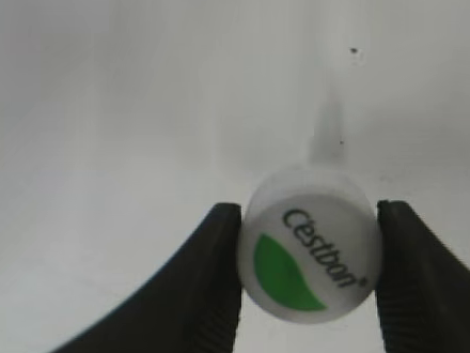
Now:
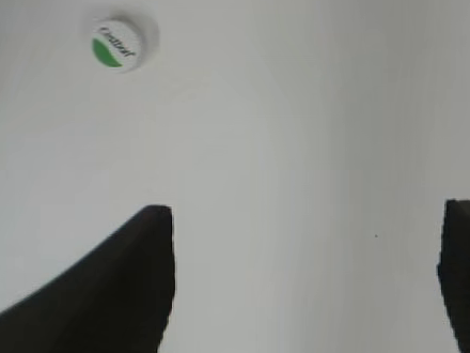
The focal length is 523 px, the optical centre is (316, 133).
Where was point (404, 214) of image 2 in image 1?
out of view
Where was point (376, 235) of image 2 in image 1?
out of view
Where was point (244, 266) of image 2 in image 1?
out of view
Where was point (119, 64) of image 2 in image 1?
[315, 304]
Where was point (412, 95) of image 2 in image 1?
out of view
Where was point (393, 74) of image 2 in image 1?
out of view
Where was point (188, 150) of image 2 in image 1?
out of view
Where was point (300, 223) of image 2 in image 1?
out of view
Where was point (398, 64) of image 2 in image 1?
out of view
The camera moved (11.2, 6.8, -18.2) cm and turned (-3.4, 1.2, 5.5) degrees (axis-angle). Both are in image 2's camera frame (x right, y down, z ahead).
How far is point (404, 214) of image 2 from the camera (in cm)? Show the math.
Same point in image 1: out of view, so can't triangulate
Depth by eye ≈ 33.6 cm
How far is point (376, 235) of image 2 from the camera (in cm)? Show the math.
Same point in image 1: out of view, so can't triangulate
Depth by eye ≈ 33.8 cm
